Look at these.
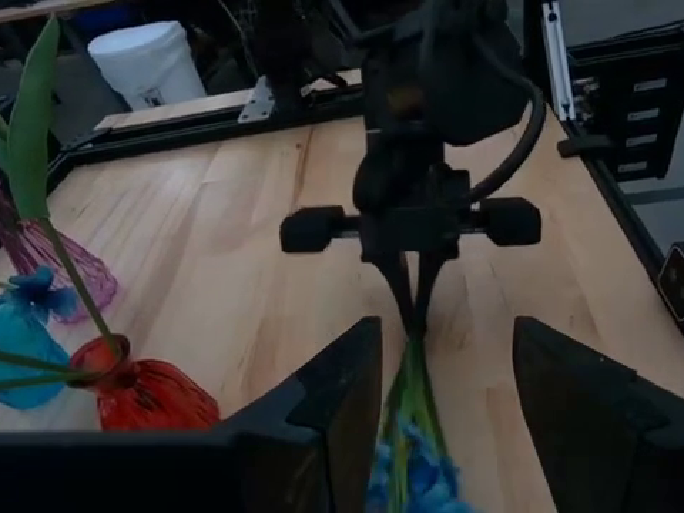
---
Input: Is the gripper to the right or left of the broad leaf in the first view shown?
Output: right
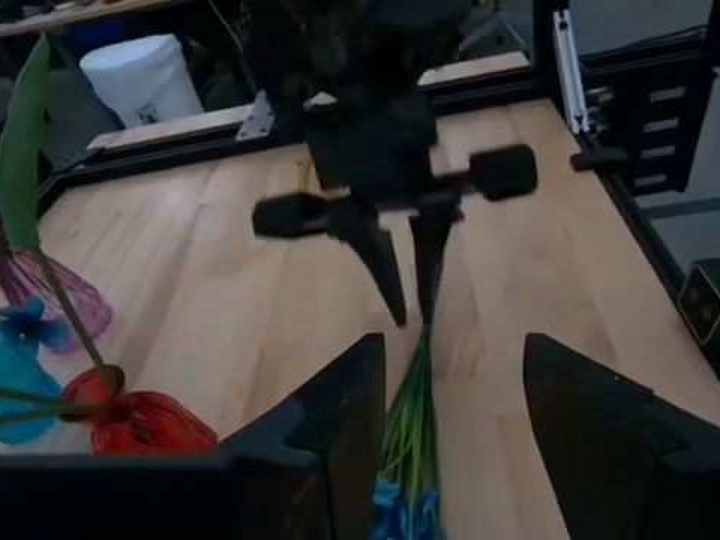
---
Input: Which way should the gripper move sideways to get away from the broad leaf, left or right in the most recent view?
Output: right
